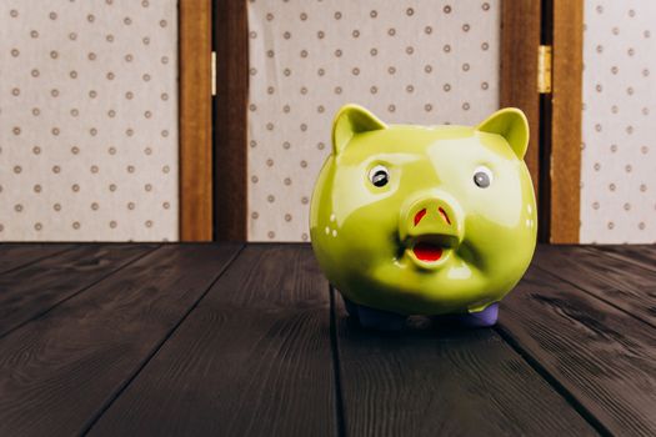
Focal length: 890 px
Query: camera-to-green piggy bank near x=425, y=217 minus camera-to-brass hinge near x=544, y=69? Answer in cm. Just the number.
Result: -56.6
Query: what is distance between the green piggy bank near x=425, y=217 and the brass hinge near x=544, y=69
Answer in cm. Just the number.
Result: 62.7
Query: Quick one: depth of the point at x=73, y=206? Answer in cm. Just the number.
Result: 106.1
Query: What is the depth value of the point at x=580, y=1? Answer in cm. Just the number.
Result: 105.1
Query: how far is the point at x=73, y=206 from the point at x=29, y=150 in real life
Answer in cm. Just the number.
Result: 8.3
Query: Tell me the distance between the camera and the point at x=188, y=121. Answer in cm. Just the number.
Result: 105.2
